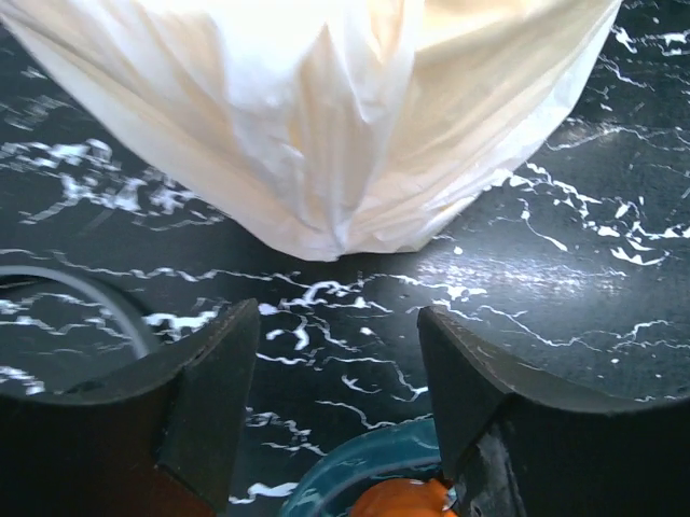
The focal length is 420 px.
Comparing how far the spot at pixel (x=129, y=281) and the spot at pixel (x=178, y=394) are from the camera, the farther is the spot at pixel (x=129, y=281).
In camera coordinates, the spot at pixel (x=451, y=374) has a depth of 111 mm.
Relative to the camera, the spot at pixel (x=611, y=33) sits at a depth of 334 mm.
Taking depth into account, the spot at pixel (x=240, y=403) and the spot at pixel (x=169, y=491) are 50 mm apart.
